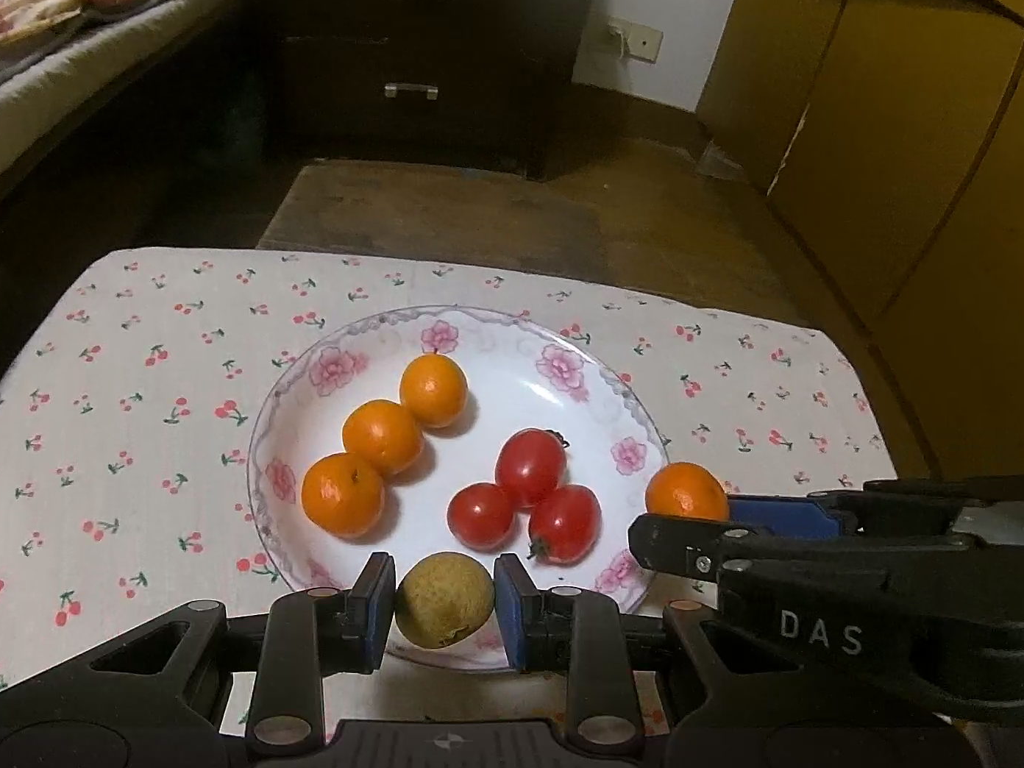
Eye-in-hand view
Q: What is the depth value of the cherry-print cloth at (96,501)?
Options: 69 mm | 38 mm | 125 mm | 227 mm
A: 227 mm
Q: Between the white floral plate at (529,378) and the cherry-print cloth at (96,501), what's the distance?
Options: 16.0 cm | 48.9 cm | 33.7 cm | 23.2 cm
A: 23.2 cm
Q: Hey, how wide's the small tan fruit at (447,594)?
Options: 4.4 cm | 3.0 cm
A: 3.0 cm
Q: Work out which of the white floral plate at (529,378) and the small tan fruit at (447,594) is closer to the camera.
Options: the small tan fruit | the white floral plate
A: the small tan fruit
